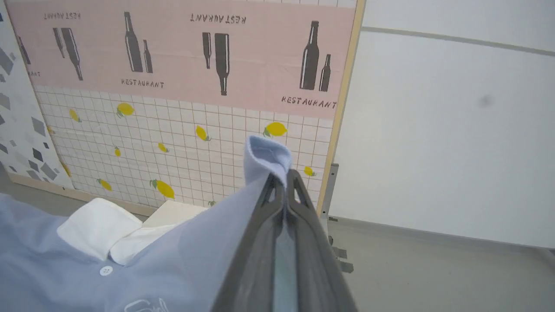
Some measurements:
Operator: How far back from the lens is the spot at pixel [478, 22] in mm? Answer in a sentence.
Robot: The spot at pixel [478, 22] sits about 645 millimeters away.
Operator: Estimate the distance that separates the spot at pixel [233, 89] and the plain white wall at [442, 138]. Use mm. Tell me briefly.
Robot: Looks like 799 millimeters.
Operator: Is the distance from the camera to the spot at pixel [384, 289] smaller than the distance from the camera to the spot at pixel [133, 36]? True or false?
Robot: False
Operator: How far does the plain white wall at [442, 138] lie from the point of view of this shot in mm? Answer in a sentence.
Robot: Its depth is about 812 millimeters.
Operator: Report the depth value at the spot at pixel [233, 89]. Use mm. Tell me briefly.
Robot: Depth: 700 millimeters.
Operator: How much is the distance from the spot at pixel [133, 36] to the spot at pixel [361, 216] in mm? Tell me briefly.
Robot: approx 1162 millimeters
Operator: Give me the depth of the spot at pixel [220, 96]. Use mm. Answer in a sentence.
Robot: That's 718 millimeters.
